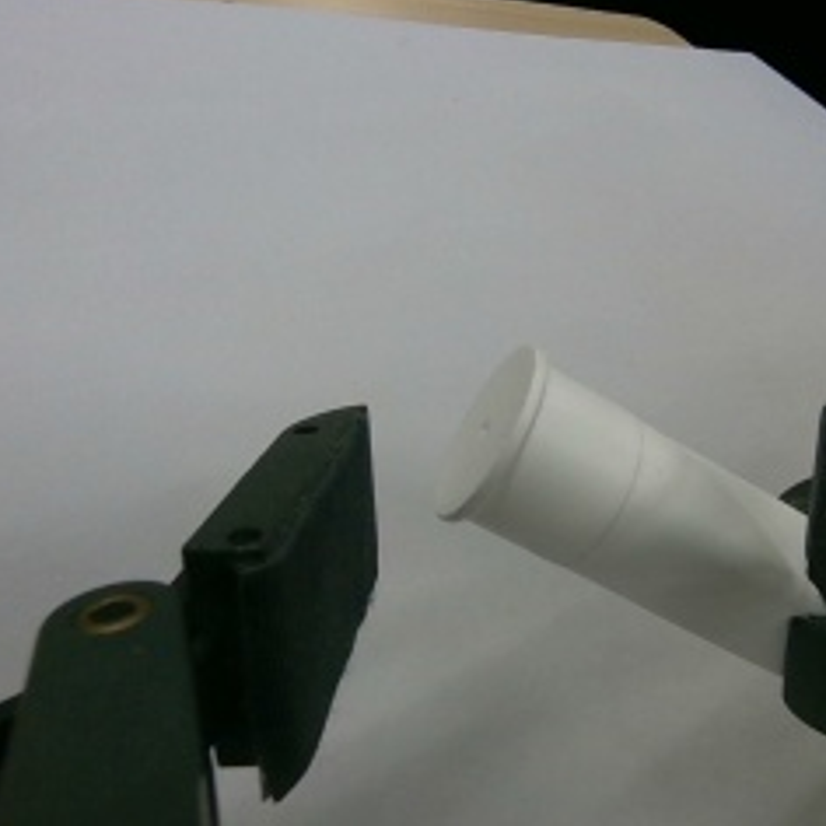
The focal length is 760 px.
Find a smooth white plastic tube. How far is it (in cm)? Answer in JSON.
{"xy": [565, 474], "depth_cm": 10.0}
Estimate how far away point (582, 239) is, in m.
0.304
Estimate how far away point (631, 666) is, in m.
0.177
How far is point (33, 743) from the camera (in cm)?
5.2
